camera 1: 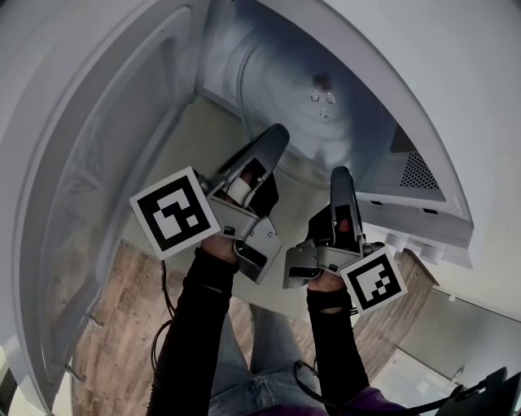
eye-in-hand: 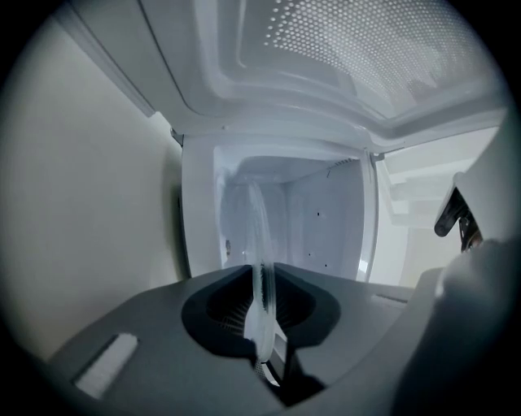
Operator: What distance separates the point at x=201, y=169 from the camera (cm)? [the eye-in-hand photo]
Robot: 9.6 cm.
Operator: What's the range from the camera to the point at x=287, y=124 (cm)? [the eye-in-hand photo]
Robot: 8.2 cm.
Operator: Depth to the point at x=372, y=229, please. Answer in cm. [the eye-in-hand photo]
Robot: 13.3 cm.
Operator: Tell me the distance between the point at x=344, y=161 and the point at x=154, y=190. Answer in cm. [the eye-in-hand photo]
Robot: 21.4 cm.
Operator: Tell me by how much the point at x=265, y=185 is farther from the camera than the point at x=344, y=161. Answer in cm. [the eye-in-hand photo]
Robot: 20.8 cm.
